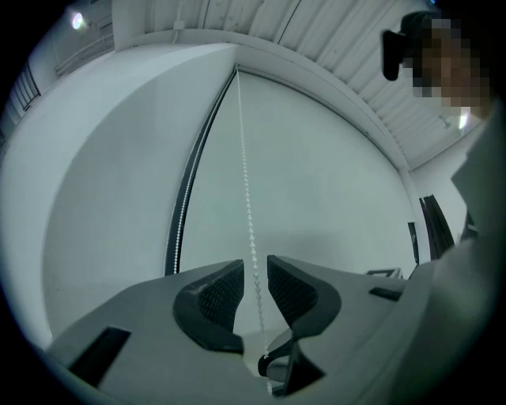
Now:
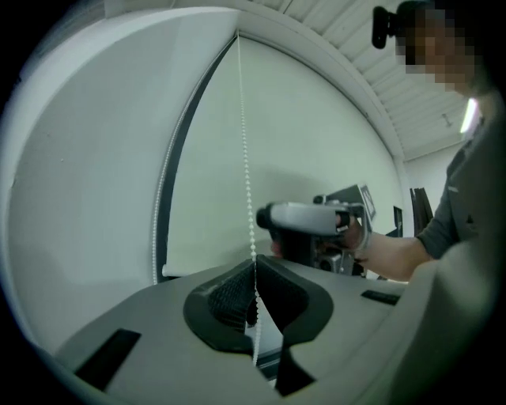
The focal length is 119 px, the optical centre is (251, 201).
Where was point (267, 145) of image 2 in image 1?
[271, 204]
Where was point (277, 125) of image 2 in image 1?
[281, 176]
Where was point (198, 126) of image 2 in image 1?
[199, 189]
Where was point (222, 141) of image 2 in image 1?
[224, 206]
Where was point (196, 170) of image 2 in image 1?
[199, 240]
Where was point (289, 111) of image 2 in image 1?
[293, 155]
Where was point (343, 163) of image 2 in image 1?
[351, 202]
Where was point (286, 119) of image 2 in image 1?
[290, 167]
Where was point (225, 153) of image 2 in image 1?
[228, 220]
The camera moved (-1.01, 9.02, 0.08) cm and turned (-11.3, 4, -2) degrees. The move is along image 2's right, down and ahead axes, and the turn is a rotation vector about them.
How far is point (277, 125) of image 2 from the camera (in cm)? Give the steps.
Match in image 1: (281, 176)
Lens distortion: too large to triangulate
Depth ≈ 30.4 cm
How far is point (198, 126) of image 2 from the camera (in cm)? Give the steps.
Match in image 1: (199, 189)
Lens distortion: too large to triangulate
Depth ≈ 23.1 cm
